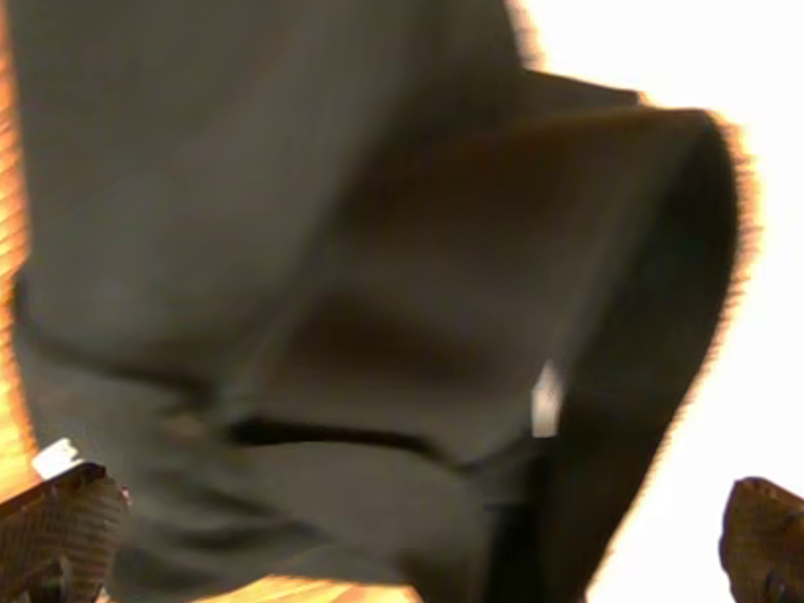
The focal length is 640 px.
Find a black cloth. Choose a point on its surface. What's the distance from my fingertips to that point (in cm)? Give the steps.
Where the fingertips would meet: pixel (415, 500), depth ~ 9.5 cm
Black cloth: pixel (365, 219), depth ~ 20.9 cm
Ahead = object depth - fingertip depth = 20.9 - 9.5 = 11.4 cm
Right of the fingertips ~ -1.7 cm
Down from the fingertips ~ -5.1 cm
Total distance = sqrt(ahead**2 + right**2 + down**2) = sqrt(11.4**2 + (-1.7)**2 + (-5.1)**2) = 12.6 cm
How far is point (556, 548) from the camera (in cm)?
22.6
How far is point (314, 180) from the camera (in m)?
0.21
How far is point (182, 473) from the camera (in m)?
0.24
